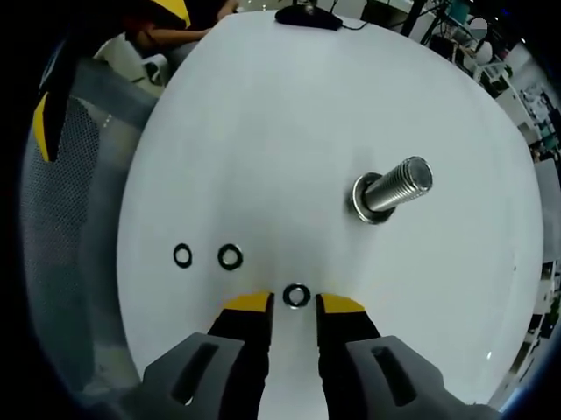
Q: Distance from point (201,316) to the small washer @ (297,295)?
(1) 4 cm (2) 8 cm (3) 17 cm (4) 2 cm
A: (2) 8 cm
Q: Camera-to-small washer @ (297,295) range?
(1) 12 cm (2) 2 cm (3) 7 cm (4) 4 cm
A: (1) 12 cm
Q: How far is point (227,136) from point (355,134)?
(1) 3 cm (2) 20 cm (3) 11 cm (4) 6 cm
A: (3) 11 cm
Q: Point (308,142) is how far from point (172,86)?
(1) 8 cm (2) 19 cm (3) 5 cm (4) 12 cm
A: (2) 19 cm
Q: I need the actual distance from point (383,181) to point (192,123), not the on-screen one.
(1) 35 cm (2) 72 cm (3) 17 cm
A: (3) 17 cm
